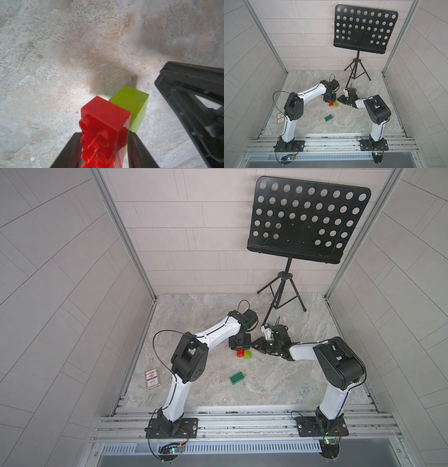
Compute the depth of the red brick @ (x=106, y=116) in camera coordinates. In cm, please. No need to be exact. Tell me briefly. Close to 8 cm.
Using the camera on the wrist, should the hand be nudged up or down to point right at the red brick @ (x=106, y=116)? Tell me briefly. Up, in its own frame.
